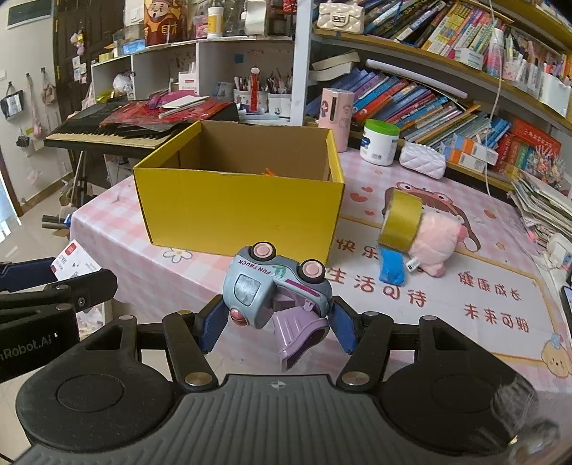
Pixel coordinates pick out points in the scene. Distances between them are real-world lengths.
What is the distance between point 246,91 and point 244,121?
158mm

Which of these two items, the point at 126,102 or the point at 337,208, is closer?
the point at 337,208

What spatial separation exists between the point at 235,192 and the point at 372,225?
0.801 feet

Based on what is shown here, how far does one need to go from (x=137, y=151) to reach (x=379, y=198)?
0.63m

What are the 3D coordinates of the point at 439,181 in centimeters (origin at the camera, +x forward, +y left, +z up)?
(59.4, -42.3, 14.6)

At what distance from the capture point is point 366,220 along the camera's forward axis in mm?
424

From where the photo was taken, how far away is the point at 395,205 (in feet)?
1.07

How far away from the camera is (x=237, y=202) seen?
28.5 centimetres

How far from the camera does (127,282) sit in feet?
1.33

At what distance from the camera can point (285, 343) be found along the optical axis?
0.11 meters

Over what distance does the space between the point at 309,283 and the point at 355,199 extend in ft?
1.27

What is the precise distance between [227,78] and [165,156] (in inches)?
32.66

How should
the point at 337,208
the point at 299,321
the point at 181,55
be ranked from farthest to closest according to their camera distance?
the point at 181,55
the point at 337,208
the point at 299,321

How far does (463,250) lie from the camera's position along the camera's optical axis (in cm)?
38.0

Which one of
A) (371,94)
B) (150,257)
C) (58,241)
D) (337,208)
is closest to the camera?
(337,208)

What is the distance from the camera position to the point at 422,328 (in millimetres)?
77

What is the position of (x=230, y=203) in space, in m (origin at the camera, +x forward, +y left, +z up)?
(0.287, 0.050, 0.038)

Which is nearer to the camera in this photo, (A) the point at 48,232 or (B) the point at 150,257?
(B) the point at 150,257

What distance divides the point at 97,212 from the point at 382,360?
0.50 meters

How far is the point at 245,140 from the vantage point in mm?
452

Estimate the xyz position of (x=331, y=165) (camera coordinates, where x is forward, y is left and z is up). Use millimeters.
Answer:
(336, -72, 94)

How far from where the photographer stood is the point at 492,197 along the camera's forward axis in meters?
0.57

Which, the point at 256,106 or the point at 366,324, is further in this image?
the point at 256,106
